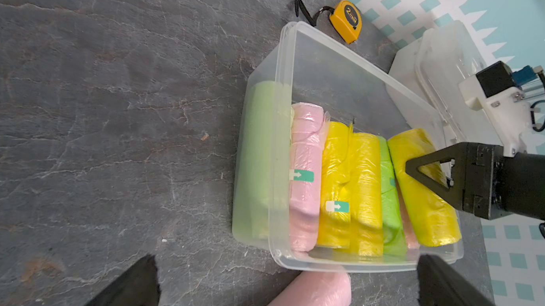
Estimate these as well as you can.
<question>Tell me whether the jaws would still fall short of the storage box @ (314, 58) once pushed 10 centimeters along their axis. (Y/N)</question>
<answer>Y</answer>
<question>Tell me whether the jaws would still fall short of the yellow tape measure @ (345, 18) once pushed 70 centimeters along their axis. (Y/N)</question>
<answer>N</answer>
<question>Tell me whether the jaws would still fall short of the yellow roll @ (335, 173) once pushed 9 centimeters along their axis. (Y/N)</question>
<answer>Y</answer>
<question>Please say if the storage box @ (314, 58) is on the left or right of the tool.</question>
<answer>right</answer>
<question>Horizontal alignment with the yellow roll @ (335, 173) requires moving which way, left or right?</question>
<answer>right</answer>
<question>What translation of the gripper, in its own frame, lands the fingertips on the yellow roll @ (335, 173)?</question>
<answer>0.05 meters right, 0.09 meters down, 0.17 meters forward</answer>
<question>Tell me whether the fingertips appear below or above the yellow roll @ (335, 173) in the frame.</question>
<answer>below</answer>
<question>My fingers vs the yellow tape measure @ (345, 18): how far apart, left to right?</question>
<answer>0.10 meters right</answer>
